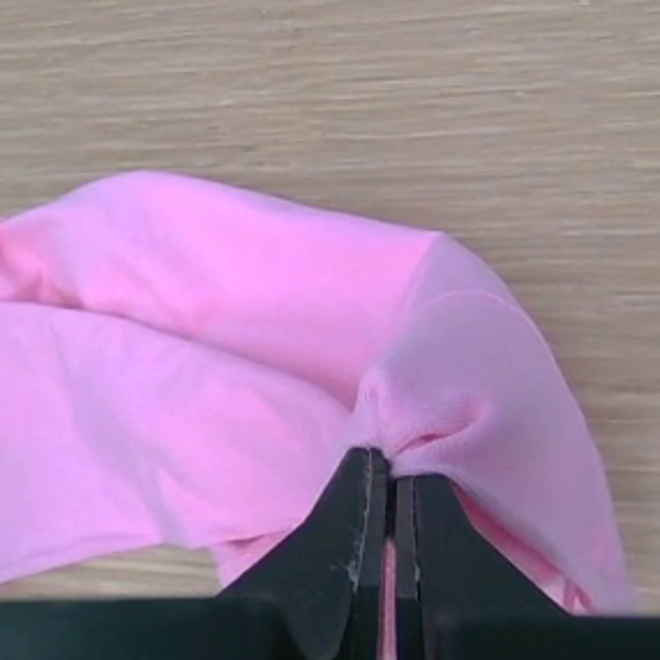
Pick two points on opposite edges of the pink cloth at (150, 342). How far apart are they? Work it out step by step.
Real span ≈ 17.4 cm
Endpoints: (149, 544), (152, 175)
Apparent span = √((152 − 149)² + (544 − 175)²) = 369 px
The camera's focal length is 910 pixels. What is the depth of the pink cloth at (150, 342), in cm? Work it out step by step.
Depth = focal length × real span ÷ apparent span = 910 × 17.4 ÷ 369 = 42.9 cm
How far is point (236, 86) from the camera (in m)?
0.479
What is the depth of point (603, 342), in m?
0.403
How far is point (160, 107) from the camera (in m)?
0.487
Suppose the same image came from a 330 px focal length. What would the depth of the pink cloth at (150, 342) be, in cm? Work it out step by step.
Depth = focal length × real span ÷ apparent span = 330 × 17.4 ÷ 369 = 15.6 cm
